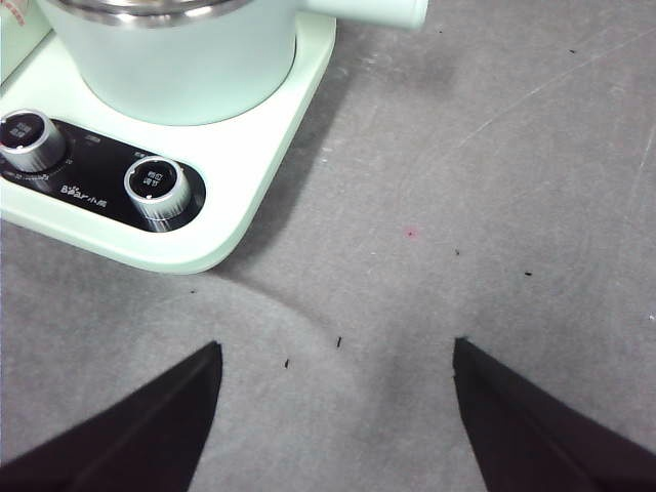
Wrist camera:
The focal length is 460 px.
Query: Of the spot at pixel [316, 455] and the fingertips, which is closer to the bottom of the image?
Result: the spot at pixel [316, 455]
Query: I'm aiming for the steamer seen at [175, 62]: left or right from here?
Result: left
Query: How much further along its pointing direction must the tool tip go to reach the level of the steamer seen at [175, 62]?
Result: roughly 17.4 cm
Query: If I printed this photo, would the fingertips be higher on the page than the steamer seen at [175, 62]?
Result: no
